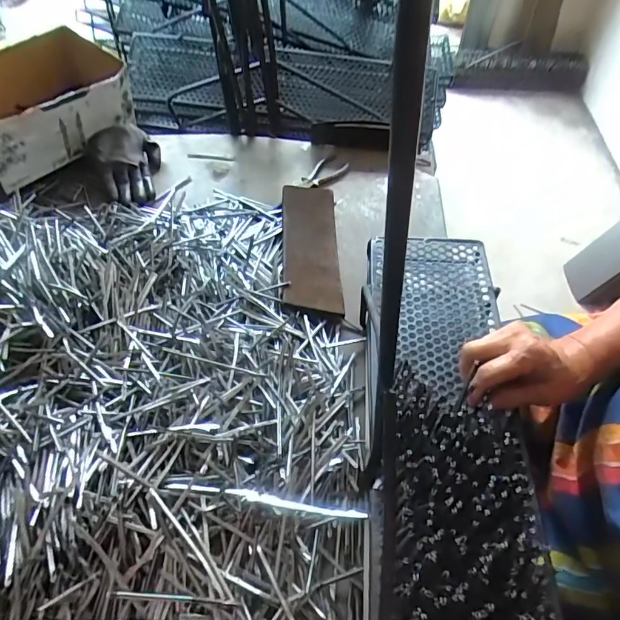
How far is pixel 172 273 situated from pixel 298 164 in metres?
0.329

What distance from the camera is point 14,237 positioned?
559mm

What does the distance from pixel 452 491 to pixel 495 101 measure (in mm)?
2144

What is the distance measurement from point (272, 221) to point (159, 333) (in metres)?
0.284

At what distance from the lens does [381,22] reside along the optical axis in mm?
1066

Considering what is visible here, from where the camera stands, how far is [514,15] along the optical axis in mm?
2107

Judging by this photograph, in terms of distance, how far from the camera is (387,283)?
215 mm

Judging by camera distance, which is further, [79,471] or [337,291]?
[337,291]

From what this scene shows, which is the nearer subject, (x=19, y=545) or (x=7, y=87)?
(x=19, y=545)

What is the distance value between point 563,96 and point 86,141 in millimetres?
2211

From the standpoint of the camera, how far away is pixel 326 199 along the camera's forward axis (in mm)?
751

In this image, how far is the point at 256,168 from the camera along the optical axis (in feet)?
2.696

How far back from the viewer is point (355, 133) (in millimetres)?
840

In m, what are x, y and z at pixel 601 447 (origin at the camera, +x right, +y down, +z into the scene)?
(0.263, 0.124, 0.408)

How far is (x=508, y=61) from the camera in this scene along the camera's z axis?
217.6 centimetres

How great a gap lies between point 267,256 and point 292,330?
0.464ft

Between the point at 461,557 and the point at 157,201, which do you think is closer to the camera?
the point at 461,557

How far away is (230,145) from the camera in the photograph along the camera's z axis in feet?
2.780

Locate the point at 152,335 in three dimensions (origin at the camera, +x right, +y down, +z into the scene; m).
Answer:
(-0.178, 0.028, 0.512)

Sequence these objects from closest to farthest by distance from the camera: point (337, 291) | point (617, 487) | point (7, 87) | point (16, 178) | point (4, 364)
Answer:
point (617, 487) < point (4, 364) < point (337, 291) < point (16, 178) < point (7, 87)

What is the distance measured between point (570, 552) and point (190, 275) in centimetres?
54.7

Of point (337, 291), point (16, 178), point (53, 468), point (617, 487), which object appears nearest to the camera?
point (617, 487)

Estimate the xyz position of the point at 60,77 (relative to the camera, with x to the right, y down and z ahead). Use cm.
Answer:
(-44.8, -41.7, 81.5)
